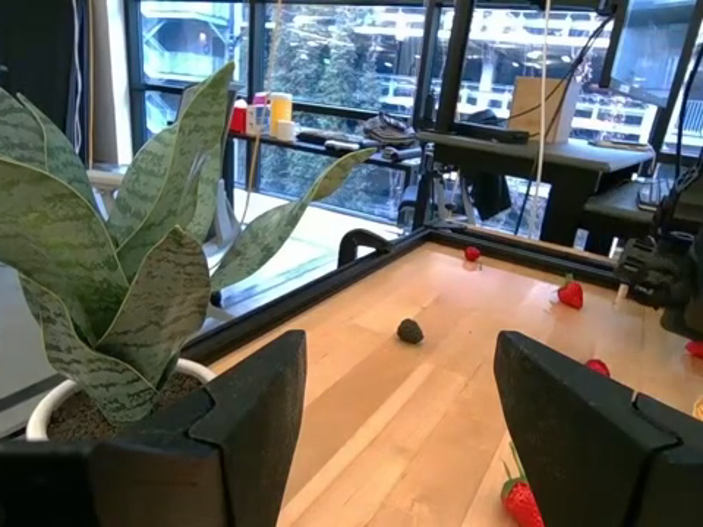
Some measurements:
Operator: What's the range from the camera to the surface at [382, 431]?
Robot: 36 cm from the camera.
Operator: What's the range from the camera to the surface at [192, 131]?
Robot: 19 cm from the camera.
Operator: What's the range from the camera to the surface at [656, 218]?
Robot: 65 cm from the camera.
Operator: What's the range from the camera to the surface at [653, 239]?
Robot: 58 cm from the camera.
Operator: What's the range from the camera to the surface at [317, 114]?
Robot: 375 cm from the camera.
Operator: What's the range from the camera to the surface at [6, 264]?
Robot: 18 cm from the camera.
